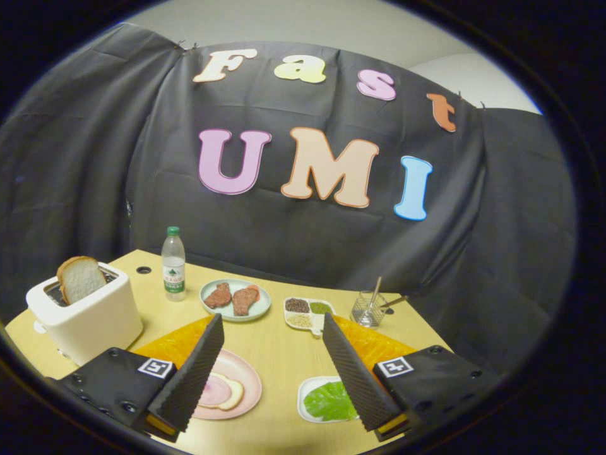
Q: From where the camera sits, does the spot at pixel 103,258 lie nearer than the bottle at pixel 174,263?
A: No
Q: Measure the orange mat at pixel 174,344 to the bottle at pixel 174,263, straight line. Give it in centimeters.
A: About 43.2 centimeters
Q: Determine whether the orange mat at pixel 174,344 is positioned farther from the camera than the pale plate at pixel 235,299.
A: No
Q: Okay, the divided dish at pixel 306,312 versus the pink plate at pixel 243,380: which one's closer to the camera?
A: The pink plate
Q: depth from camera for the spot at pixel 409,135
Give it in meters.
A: About 0.811 meters
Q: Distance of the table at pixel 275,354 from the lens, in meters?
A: About 0.376 meters
